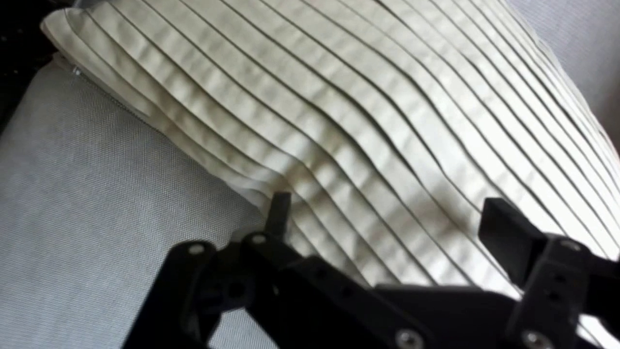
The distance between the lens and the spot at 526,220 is 13.3 cm.
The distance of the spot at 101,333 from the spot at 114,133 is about 15.2 cm.
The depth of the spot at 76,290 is 27.1 cm.
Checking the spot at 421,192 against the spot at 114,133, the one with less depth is the spot at 421,192.
